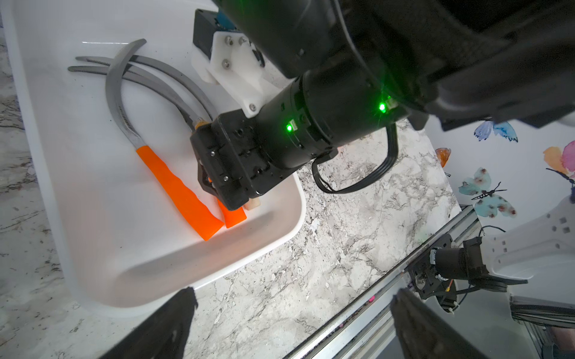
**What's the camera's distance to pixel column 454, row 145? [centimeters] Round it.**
66 centimeters

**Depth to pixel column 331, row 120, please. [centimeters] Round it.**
13 centimeters

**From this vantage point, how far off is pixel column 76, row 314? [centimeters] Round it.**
21 centimeters

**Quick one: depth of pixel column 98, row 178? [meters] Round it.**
0.24 meters

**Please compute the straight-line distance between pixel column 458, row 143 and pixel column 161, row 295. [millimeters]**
840 millimeters

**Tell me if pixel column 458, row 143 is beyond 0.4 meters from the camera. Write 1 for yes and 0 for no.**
1

